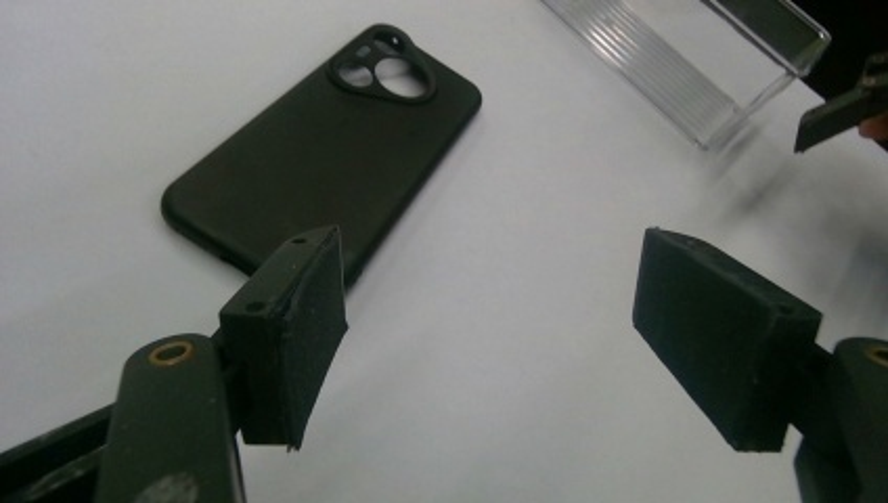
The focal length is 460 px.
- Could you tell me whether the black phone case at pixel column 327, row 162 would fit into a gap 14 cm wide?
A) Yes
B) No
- A) Yes
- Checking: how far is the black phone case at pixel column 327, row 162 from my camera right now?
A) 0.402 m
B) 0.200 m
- B) 0.200 m
